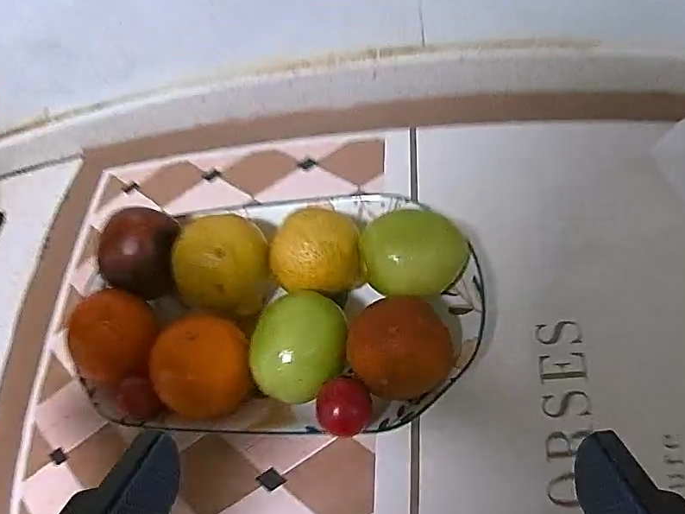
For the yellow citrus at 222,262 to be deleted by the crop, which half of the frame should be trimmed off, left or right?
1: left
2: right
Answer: 1
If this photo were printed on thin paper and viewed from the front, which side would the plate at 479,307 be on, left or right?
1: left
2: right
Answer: 2
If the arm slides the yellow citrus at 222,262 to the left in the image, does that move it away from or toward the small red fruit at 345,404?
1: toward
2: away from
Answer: 2
